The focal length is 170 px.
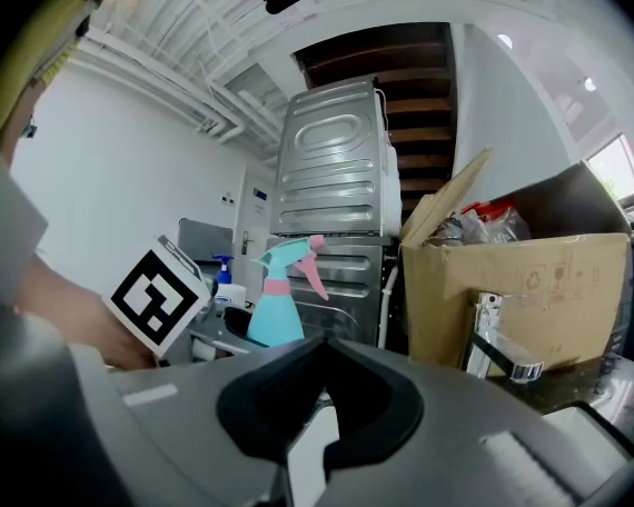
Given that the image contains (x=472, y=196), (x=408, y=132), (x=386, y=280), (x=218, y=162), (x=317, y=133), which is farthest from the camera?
(x=218, y=162)

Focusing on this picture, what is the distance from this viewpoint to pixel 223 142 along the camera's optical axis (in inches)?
72.25

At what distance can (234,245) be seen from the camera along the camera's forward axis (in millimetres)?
2138

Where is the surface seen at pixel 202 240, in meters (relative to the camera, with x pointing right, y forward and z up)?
(-1.184, 1.570, 0.138)

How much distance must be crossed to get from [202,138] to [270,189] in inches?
50.53

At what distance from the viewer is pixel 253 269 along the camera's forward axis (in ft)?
7.911

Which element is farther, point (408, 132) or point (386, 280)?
point (408, 132)

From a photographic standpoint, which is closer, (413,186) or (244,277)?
(413,186)

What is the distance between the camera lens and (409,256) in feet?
1.250

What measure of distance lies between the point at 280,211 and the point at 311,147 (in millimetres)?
315

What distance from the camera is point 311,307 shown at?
0.613 meters

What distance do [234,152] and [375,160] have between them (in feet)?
7.380

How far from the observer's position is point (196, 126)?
1.462 meters

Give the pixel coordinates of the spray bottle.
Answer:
[277,309]

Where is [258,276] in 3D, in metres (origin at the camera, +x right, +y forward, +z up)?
(-0.899, 2.504, -0.347)

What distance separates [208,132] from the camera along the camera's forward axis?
5.213 feet

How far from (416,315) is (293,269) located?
466 millimetres

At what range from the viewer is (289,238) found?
2.245 ft
